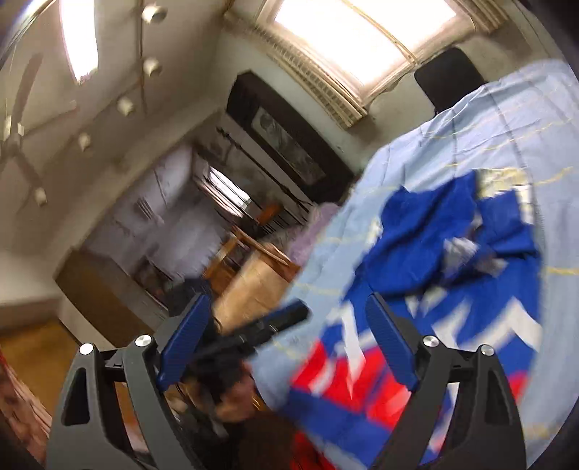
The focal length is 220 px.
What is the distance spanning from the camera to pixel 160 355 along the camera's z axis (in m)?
0.068

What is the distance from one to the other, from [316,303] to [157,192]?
377.4 cm

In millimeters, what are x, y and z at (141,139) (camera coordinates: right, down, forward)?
(-1553, -1039, 1844)

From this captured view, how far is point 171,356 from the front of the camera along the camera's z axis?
7.1 centimetres

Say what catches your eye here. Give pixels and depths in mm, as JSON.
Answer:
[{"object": "jacket", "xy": [434, 282], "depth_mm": 256}]

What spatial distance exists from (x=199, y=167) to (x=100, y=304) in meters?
3.071

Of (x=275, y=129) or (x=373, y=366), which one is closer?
(x=373, y=366)

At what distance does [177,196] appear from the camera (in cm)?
421.6

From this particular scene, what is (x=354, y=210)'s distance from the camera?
0.618m

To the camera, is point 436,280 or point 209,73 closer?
point 436,280

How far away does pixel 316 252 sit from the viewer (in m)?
0.642

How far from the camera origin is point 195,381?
19.6 centimetres

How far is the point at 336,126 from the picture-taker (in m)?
1.697

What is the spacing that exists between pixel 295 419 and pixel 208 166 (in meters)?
3.831

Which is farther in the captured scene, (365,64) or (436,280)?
(365,64)

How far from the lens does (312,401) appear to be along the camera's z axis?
23.7 cm

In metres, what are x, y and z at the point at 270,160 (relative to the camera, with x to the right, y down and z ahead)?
(-0.177, -0.826, 2.316)

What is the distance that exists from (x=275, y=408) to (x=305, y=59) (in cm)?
179.7
